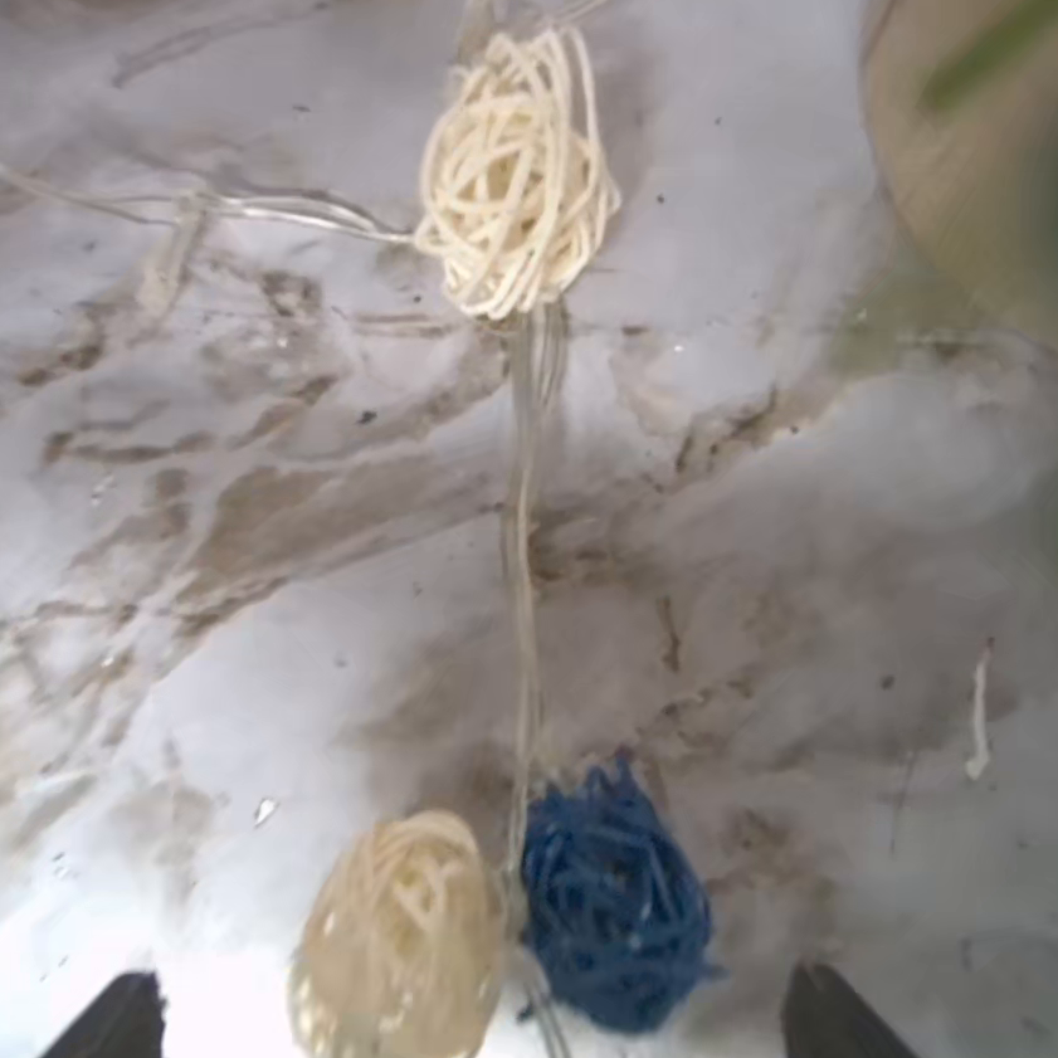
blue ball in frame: Yes.
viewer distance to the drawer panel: Not in view.
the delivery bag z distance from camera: Not in view.
